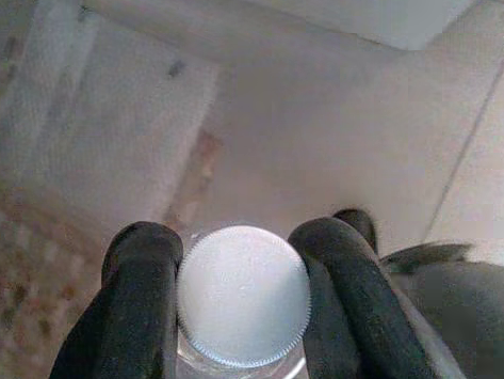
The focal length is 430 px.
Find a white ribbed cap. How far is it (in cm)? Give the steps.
Pixel: (242, 279)
Edge pixels: (244, 226), (244, 367)
Apparent span = 367 − 226 = 141 px
Real span ≈ 2.8 cm
Depth = focal length × real span ÷ apparent span = 430 × 2.8 ÷ 141 = 8.5 cm
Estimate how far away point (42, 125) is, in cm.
70.3
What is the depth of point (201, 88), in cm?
63.9
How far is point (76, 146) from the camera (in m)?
0.69
